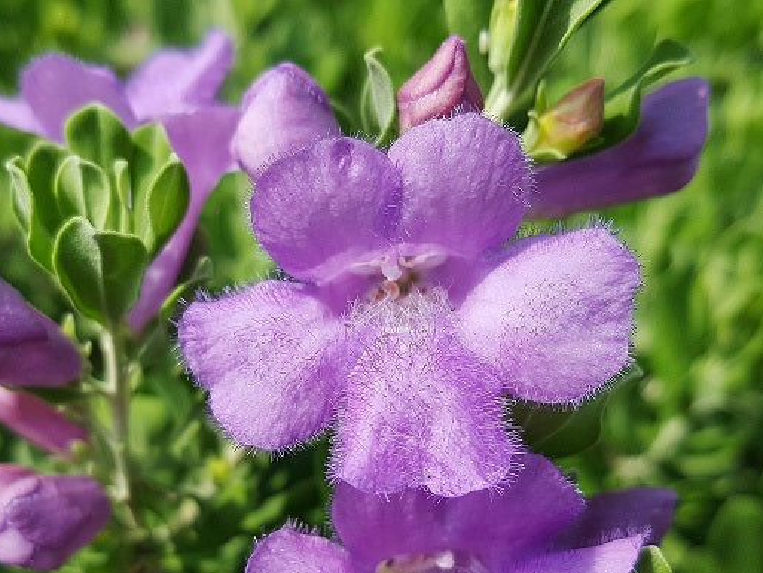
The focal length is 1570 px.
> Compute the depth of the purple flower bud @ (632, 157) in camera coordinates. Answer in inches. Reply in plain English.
About 3.8 inches.
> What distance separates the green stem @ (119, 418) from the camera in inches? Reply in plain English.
Approximately 4.0 inches.
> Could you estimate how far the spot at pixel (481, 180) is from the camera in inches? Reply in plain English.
3.3 inches or so.
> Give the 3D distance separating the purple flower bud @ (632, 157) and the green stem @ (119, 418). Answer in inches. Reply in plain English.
approx 1.4 inches
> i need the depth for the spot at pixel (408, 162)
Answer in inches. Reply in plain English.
3.3 inches.
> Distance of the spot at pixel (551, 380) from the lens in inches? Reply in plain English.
The depth is 3.3 inches.
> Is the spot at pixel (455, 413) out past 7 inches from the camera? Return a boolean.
False
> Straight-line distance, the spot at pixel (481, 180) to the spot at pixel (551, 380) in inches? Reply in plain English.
Close to 0.4 inches.
